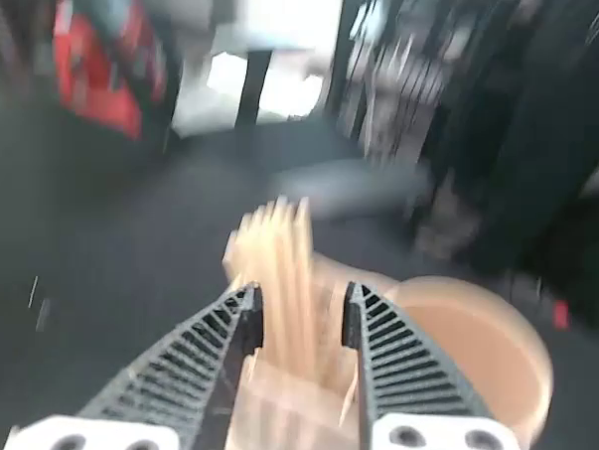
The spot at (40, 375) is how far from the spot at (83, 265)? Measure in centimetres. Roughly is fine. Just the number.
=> 10
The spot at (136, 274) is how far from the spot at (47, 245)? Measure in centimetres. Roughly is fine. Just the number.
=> 9
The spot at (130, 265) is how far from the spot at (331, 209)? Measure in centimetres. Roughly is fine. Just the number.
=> 20
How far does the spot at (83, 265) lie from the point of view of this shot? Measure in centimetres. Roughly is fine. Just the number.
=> 40
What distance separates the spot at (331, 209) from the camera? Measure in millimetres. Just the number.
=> 466
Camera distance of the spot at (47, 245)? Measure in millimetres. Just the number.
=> 415
